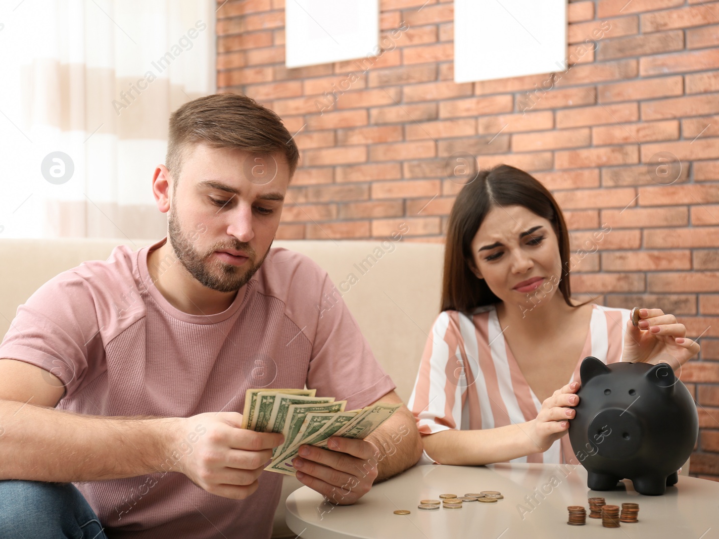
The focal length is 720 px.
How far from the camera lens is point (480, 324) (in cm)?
213

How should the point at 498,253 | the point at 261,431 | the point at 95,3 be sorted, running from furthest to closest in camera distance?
the point at 95,3, the point at 498,253, the point at 261,431

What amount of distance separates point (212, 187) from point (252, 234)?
0.43 ft

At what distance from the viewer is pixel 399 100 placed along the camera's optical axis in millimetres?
3640

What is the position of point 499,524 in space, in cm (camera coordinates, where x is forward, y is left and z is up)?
(117, -23, -42)

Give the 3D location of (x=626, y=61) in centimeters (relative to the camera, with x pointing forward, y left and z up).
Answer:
(309, -116, 90)

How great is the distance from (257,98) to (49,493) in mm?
3085

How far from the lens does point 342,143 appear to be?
380cm

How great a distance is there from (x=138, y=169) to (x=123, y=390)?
227 centimetres

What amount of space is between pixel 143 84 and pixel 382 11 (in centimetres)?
126

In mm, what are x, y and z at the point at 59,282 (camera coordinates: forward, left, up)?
(1511, 634, -28)

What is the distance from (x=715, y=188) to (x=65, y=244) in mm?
2570

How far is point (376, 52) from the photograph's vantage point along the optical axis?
3.67 m

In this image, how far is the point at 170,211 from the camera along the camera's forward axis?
5.47 feet

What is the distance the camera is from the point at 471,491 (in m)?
1.41

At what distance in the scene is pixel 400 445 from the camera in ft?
5.20

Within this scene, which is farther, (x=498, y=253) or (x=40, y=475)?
(x=498, y=253)

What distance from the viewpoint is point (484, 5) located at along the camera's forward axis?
3.39m

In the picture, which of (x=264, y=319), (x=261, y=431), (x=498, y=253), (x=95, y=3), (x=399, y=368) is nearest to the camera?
(x=261, y=431)

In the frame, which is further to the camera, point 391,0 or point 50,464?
point 391,0

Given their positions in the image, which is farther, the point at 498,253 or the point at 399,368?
the point at 399,368

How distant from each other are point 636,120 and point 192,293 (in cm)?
225

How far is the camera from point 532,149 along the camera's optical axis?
3.31 meters
